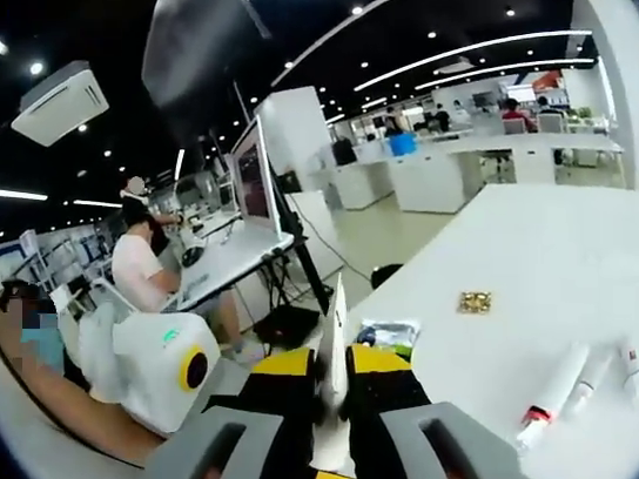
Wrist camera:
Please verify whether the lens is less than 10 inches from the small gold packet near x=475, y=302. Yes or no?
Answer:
no
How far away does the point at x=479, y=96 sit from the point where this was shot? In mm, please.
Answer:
3784 millimeters
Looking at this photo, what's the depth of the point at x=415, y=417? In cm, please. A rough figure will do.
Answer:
5 centimeters
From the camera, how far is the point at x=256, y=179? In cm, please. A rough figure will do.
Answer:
50 centimeters
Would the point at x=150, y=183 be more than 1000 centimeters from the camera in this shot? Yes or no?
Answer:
no
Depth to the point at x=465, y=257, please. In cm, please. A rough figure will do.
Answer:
52 centimeters
